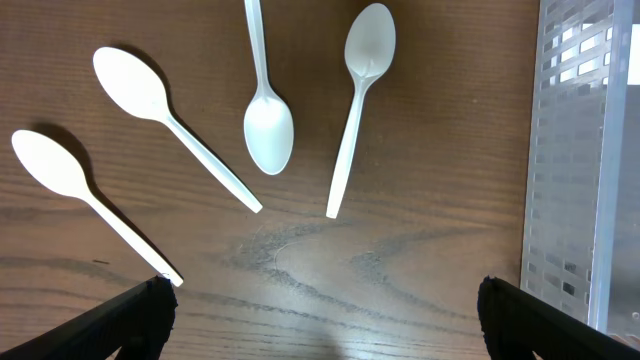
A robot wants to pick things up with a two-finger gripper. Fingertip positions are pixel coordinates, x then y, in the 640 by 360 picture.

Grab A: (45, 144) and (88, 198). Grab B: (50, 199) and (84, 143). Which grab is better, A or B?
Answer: B

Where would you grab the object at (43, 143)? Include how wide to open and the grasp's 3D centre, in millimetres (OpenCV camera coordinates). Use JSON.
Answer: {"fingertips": [[35, 189], [82, 141]], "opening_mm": 56, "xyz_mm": [-211, -12, 257]}

